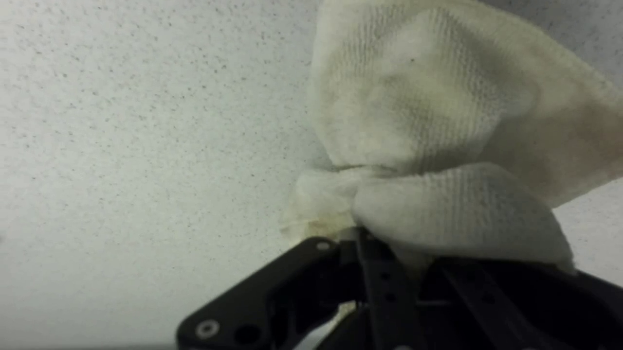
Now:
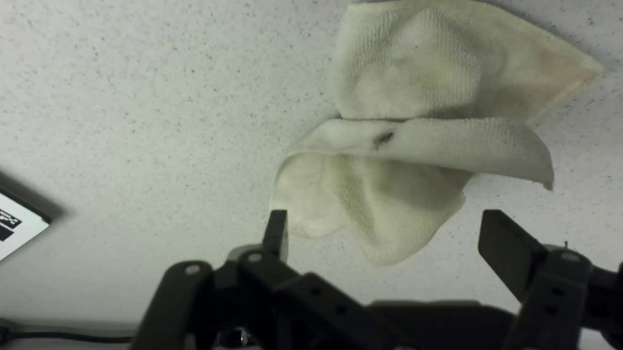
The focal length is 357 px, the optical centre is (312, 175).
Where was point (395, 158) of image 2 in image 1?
moved
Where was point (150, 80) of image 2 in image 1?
[26, 89]
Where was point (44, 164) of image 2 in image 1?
out of view
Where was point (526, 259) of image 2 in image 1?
on the gripper
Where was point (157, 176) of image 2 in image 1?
[70, 192]
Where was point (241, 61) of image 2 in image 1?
[111, 59]
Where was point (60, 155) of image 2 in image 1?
out of view
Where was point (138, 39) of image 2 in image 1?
out of view
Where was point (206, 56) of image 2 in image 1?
[74, 57]
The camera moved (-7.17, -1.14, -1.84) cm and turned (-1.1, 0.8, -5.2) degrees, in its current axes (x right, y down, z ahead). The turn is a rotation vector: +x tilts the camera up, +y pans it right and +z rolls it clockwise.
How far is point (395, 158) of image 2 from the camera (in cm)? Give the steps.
In image 1: it moved, so can't triangulate
Estimated depth ~ 24.5 cm
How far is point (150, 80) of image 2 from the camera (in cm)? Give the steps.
In image 1: (26, 89)
Lens distortion: small
Without the rotation = (26, 89) rotated by (1.1, -0.8, 5.2) degrees = (26, 54)
Disparity in x = 26 - 150 = -124 px
Pixels from centre = 26 - 312 = -286 px
Depth = (focal length * move right - pixels from centre * move ahead) / disparity = (357 * (-7.17) - (-286) * (-1.84)) / (-124) = (-2559.69 - 526.24) / (-124) = -3085.93 / (-124) = 24.9 cm
